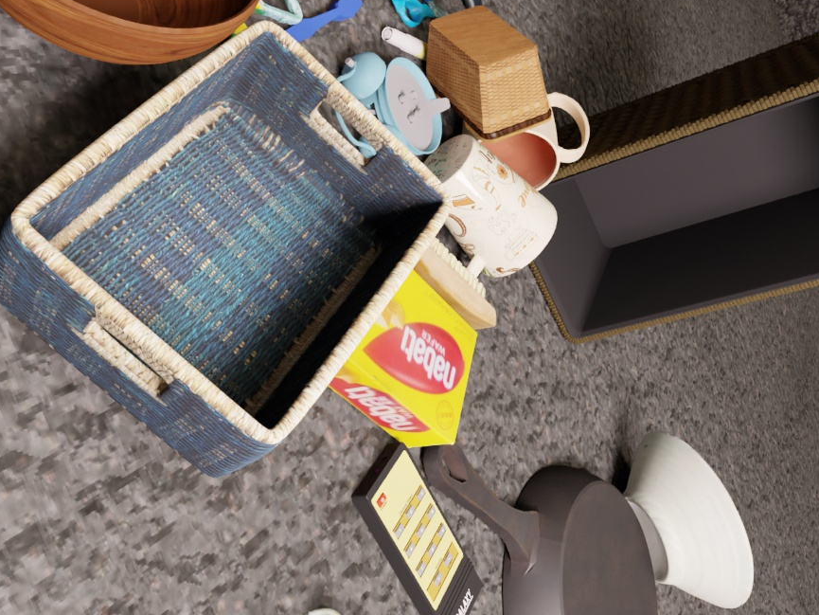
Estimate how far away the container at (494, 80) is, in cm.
68.5
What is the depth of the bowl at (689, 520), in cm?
83.5
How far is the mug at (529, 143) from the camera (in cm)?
75.8
